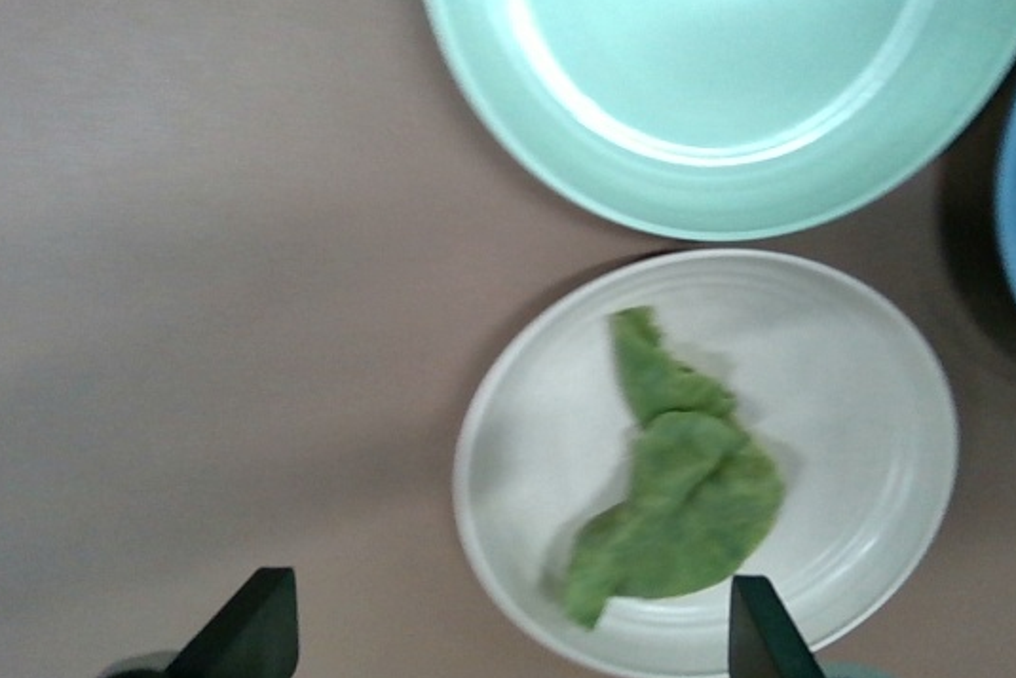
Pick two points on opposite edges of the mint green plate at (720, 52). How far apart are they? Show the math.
Real size ≈ 18.5 cm
Edge pixels: (445, 54), (1015, 54)
Size in pixels = 1015 − 445 = 570 px
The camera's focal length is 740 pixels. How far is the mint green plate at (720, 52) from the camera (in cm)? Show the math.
Depth = focal length × real size / size in pixels = 740 × 18.5 / 570 = 24.0 cm
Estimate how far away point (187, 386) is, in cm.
29.8
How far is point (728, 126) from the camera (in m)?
0.261
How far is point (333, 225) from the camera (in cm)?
27.7
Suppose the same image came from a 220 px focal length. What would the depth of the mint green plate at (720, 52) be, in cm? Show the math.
Depth = focal length × real size / size in pixels = 220 × 18.5 / 570 = 7.1 cm
